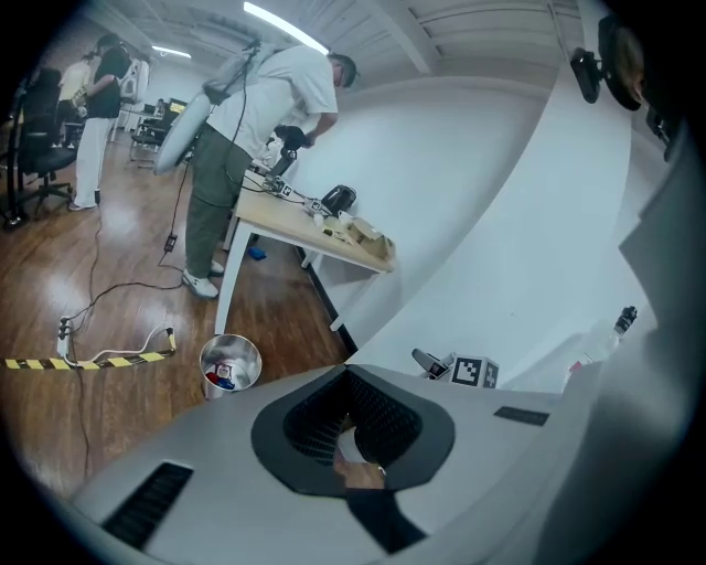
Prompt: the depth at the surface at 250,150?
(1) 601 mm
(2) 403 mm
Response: 1

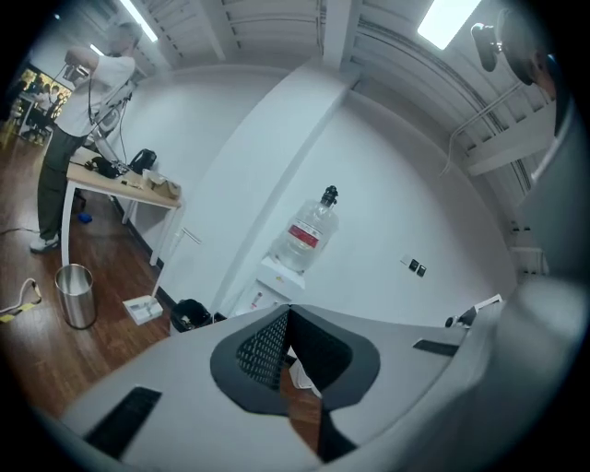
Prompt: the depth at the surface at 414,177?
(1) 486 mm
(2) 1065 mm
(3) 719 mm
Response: 2

